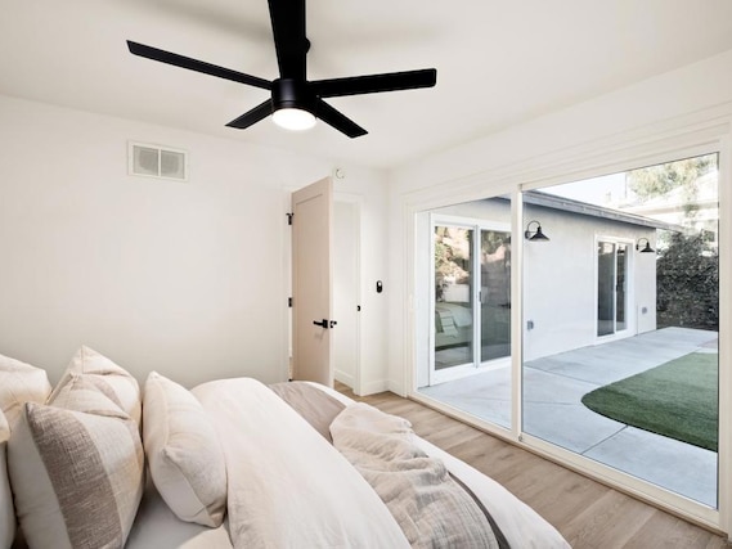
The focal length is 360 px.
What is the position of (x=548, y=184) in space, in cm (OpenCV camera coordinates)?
(139, -69, 273)

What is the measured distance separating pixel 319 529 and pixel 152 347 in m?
2.54

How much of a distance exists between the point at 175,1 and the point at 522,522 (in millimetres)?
2424

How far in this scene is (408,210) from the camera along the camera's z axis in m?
3.96

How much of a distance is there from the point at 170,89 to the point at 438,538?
2775mm

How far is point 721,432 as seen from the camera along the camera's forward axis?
6.38 ft

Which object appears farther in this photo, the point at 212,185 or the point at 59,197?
the point at 212,185

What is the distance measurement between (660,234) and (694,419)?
115 cm

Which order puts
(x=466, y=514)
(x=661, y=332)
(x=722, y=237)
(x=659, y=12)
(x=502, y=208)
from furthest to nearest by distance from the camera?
(x=502, y=208)
(x=661, y=332)
(x=722, y=237)
(x=659, y=12)
(x=466, y=514)

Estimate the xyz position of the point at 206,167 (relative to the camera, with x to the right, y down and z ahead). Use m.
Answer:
(-1.39, -0.93, 3.14)

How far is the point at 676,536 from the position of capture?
1918mm

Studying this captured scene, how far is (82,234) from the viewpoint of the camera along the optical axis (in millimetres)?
2676

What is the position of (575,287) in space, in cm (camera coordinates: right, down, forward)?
(170, 10, 291)

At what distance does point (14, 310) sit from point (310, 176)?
2522 millimetres

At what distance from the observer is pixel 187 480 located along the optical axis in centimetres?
105

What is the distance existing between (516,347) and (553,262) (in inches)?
30.6

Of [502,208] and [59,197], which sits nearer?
[59,197]

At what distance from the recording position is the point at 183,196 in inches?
120

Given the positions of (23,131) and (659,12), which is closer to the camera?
(659,12)

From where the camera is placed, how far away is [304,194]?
10.8 ft

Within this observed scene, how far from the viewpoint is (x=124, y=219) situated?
9.24ft

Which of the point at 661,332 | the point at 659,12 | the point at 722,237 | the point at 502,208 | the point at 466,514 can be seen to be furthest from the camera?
the point at 502,208

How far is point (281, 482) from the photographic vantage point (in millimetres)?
1112
